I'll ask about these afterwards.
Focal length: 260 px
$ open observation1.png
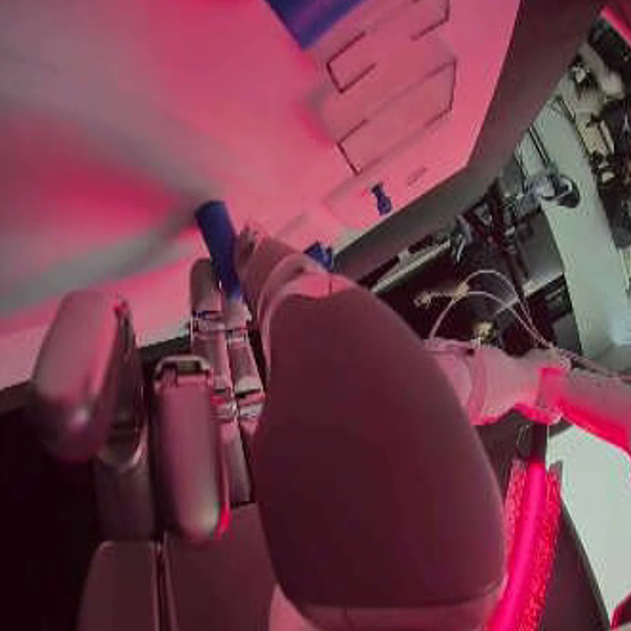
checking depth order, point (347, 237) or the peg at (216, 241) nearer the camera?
The peg at (216, 241).

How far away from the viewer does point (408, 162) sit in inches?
7.8 in.

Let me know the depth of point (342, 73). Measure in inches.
3.4 in.

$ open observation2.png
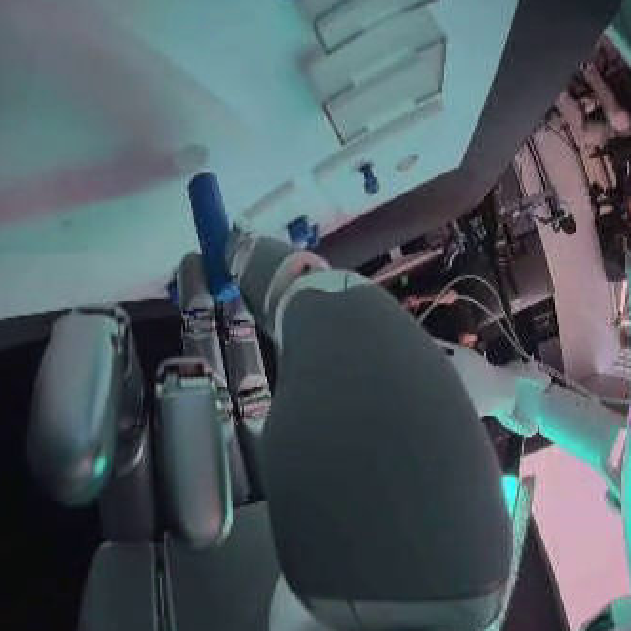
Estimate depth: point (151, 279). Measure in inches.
8.9 in.

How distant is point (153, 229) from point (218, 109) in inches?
3.5 in.

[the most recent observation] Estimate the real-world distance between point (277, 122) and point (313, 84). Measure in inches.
1.1 in.

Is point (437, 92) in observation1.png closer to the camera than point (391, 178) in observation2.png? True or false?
True.

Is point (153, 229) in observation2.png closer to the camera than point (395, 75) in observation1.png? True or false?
False.

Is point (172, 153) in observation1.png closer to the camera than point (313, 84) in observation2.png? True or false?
True.

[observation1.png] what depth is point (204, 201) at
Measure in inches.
4.7 in.

